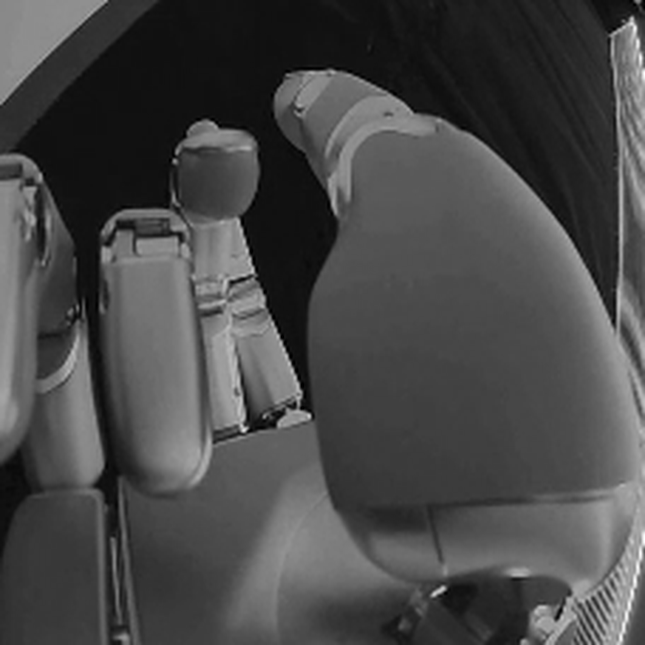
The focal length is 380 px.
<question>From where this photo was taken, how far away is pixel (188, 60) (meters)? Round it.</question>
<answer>0.32</answer>
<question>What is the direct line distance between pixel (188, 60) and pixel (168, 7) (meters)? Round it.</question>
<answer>0.05</answer>
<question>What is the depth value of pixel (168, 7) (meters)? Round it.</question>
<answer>0.29</answer>
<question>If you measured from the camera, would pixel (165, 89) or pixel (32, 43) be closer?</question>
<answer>pixel (32, 43)</answer>
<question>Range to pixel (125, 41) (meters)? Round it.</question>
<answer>0.27</answer>
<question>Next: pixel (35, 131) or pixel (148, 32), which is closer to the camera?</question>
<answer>pixel (35, 131)</answer>
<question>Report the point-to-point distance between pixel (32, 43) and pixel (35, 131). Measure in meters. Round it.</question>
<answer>0.10</answer>
